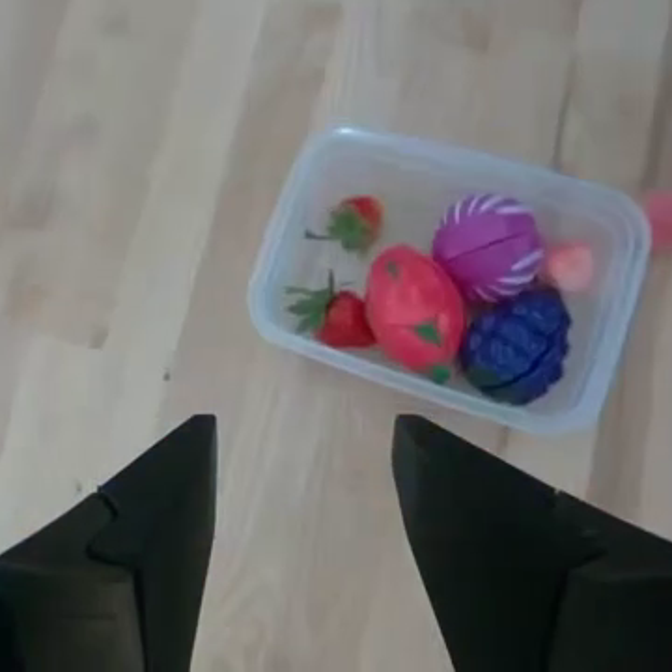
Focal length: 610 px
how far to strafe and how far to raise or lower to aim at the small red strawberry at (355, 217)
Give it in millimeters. 45 to the right / 5 up
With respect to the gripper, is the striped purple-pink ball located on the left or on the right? right
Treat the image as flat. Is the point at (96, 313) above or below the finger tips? above
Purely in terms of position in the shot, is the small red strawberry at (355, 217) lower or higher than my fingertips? higher
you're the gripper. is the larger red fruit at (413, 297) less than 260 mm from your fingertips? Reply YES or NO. YES
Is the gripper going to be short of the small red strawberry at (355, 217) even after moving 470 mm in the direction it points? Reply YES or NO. NO
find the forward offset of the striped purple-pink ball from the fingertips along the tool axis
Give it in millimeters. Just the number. 195
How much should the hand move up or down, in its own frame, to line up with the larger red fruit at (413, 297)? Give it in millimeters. 24 down
